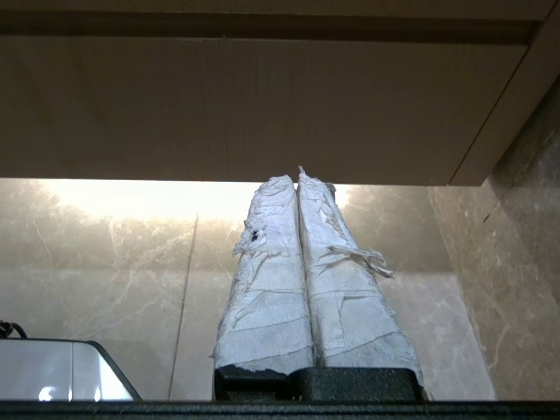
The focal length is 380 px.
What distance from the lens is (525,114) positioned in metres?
0.58

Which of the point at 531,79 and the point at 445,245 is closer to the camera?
the point at 531,79

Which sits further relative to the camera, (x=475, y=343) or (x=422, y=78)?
(x=475, y=343)

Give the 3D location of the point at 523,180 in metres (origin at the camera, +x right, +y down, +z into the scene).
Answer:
(0.399, -0.048, 0.626)

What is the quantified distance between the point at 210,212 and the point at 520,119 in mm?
651

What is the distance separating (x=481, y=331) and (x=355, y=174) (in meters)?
0.40

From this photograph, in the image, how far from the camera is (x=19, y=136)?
592mm

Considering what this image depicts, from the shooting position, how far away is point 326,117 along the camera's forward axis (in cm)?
58.2

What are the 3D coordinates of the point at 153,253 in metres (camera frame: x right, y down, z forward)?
(-0.289, 0.099, 0.839)

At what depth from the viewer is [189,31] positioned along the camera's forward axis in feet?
1.55

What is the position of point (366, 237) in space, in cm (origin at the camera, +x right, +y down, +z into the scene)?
(20.5, 6.6, 89.8)

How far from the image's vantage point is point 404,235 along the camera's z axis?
2.971ft

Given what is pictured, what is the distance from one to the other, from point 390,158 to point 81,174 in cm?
55.4

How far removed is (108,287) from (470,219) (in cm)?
77.2

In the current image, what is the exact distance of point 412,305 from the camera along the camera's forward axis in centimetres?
79.5

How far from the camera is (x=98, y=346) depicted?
0.47 meters

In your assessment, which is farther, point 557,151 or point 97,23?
point 557,151

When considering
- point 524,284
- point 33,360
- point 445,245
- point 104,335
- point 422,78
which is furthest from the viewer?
point 445,245

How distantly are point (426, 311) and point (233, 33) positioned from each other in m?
0.65

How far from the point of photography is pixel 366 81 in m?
0.53

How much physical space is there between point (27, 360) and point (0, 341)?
0.160 feet

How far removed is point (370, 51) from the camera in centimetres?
49.9

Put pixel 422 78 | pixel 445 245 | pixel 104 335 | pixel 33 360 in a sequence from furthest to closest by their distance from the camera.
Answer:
1. pixel 445 245
2. pixel 104 335
3. pixel 422 78
4. pixel 33 360
